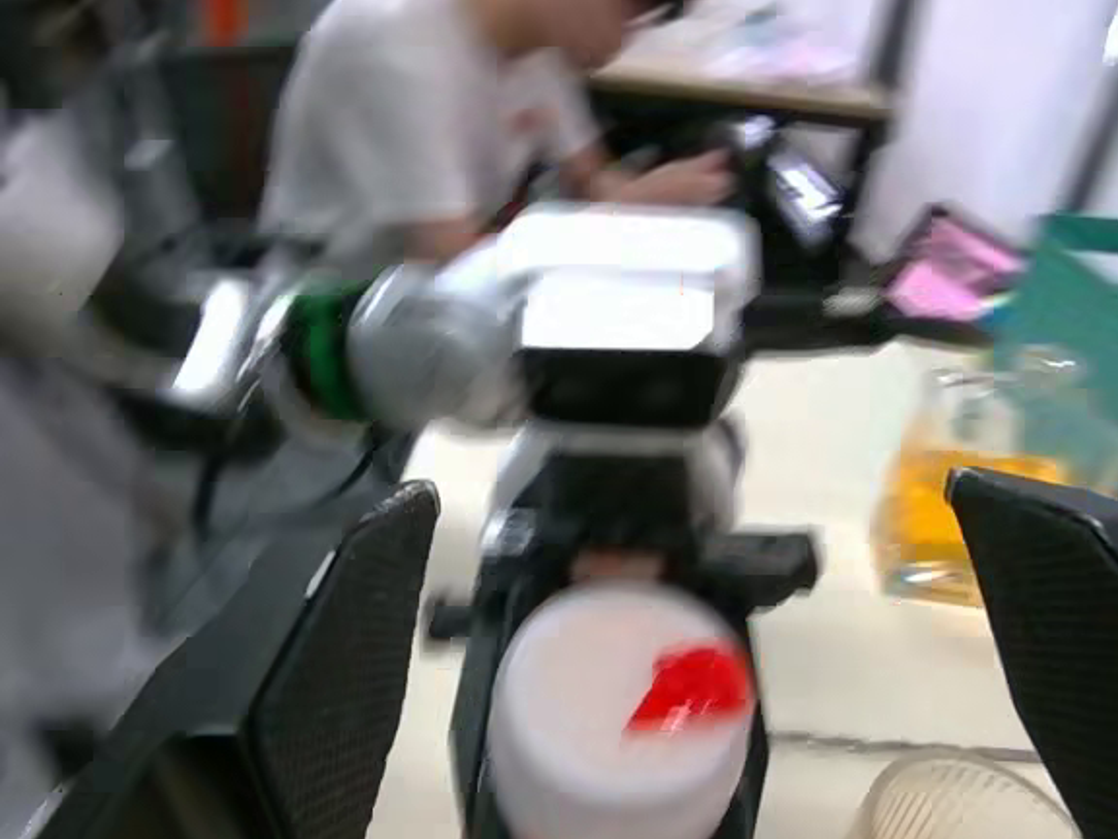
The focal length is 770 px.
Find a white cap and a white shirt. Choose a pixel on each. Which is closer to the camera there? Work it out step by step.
White cap: pixel (610, 801), depth ≈ 9.7 cm
White shirt: pixel (408, 125), depth ≈ 86.3 cm
Depths: 9.7 < 86.3
Closer: white cap
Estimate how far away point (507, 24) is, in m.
0.921
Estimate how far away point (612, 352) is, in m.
0.138
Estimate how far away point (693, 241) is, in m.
0.146
